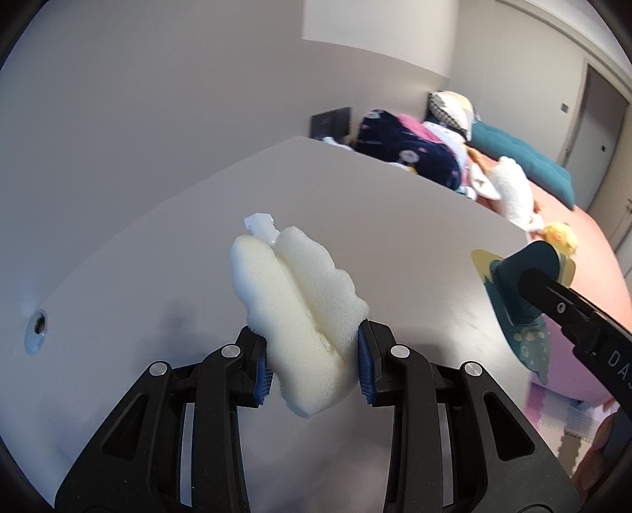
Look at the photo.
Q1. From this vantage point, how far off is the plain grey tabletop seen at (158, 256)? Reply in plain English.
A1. Maybe 230 mm.

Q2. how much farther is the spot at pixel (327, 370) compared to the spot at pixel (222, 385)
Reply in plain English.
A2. Estimated 22 mm.

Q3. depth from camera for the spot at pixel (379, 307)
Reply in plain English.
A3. Roughly 205 mm from the viewpoint.

